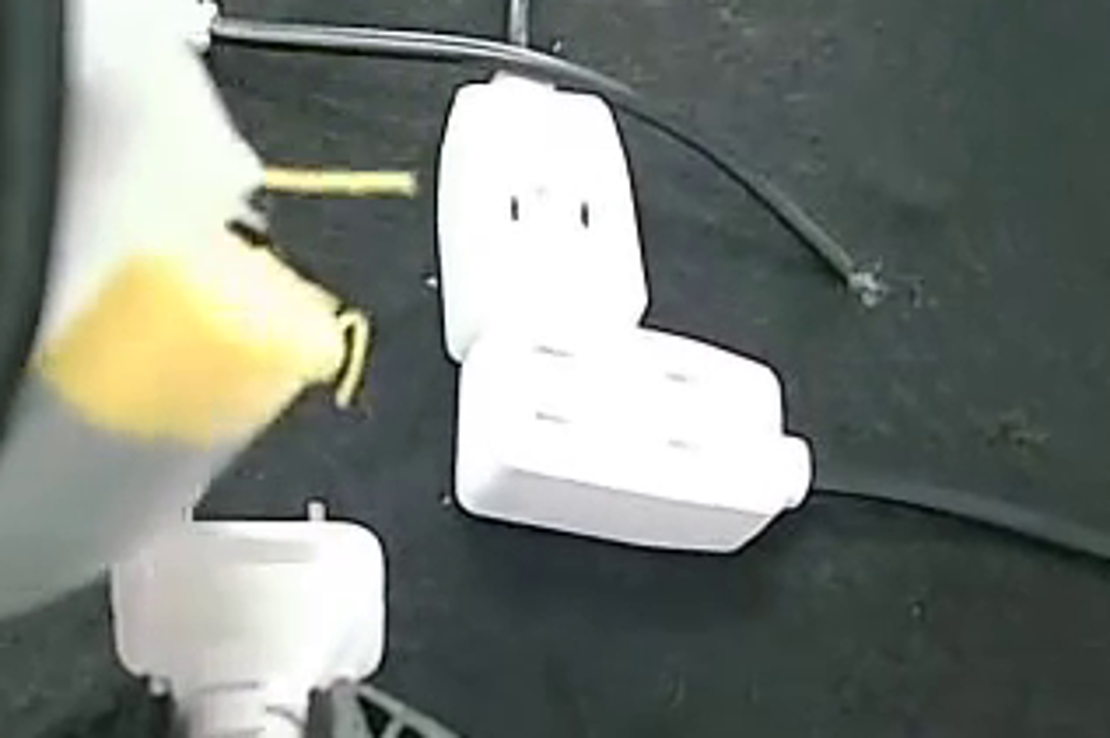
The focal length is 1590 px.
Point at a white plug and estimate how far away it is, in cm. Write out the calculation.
Location: (530, 194)
Endpoints: (439, 224), (632, 194)
Apparent size = √((632 - 439)² + (224 - 194)²) = 195 px
Actual size ≈ 3.3 cm
Depth = focal length · actual size / apparent size = 1590 · 3.3 / 195 = 26.9 cm
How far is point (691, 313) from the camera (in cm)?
28.2
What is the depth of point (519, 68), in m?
0.292
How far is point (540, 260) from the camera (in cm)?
25.6
